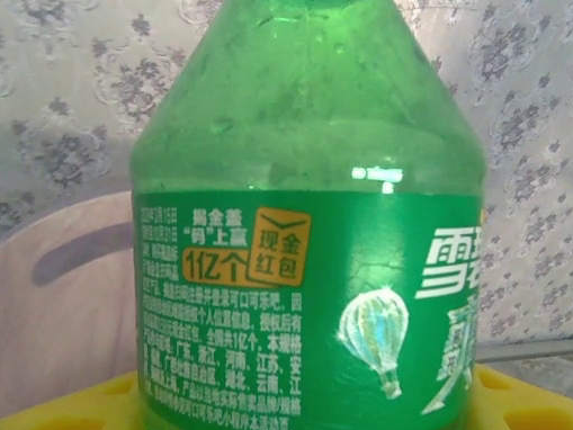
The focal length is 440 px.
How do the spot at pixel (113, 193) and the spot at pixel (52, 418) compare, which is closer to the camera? The spot at pixel (52, 418)
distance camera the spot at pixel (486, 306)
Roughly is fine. ~62 cm
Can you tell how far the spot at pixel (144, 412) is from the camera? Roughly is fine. ~7 cm
